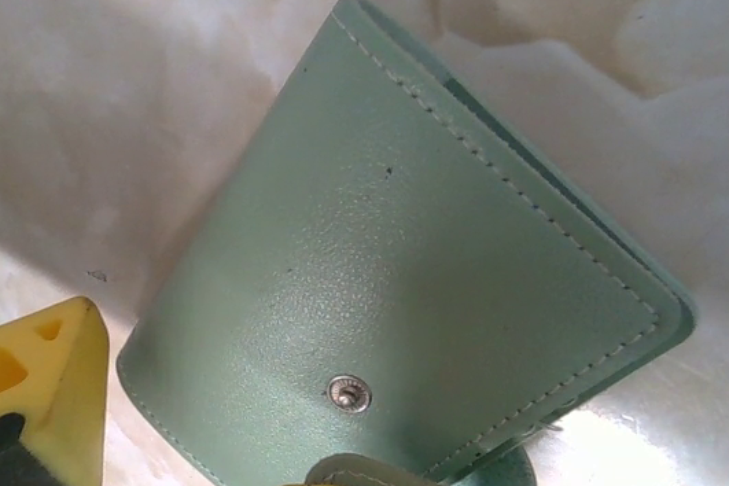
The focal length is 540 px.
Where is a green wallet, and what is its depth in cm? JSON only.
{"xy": [397, 295], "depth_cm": 9.3}
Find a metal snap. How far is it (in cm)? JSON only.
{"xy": [349, 391], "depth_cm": 10.4}
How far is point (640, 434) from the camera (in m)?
0.101
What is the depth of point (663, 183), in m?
0.085
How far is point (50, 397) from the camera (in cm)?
8.9
